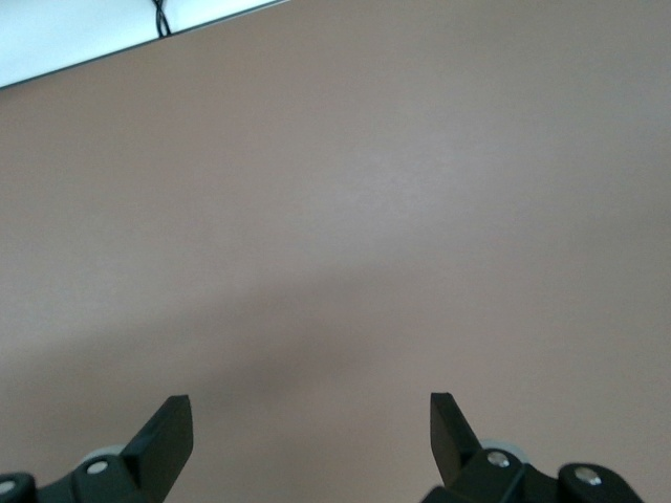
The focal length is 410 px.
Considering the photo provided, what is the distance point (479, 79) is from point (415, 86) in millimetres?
85

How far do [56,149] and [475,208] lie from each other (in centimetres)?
57.1

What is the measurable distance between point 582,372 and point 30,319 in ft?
2.449

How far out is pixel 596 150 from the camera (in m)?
0.527

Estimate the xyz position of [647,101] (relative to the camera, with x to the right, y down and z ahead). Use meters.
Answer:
(0.404, -0.199, 0.525)

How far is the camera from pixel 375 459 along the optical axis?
1.756 feet

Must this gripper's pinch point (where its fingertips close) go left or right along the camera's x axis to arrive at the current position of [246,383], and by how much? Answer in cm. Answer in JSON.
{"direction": "left", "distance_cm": 11.2}

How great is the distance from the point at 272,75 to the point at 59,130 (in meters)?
0.301

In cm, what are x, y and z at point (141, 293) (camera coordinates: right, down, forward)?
(-26.7, 5.5, 54.6)

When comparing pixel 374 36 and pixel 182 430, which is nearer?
pixel 182 430

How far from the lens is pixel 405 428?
1.753 feet

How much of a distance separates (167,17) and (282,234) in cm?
34.0

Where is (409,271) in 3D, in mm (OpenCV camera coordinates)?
(94, 25, 539)

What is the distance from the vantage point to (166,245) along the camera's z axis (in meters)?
0.544

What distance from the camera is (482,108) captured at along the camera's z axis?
0.531m

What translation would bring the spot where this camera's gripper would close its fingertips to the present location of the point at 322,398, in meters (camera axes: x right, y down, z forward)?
(-0.010, 0.135, 0.379)

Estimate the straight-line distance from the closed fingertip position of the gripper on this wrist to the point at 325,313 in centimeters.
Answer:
38.0

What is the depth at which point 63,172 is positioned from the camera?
54.6 centimetres

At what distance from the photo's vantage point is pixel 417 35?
537 millimetres

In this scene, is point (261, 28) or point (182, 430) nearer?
point (182, 430)

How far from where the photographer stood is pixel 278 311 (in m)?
0.545

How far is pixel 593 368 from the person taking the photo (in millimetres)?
533

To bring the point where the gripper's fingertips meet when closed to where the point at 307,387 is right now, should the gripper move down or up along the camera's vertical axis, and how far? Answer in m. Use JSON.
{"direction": "down", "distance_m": 0.120}

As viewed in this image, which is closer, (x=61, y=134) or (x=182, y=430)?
(x=182, y=430)

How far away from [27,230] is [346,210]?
1.422 feet
